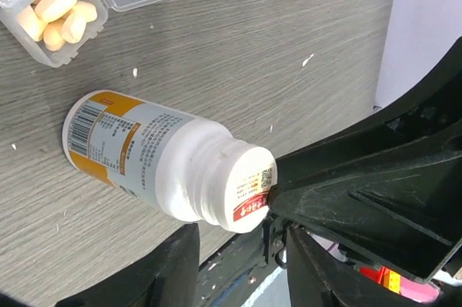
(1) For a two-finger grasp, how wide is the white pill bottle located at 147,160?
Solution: I'd estimate 4.5 centimeters.
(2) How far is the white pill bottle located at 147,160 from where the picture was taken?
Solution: About 16.4 centimeters.
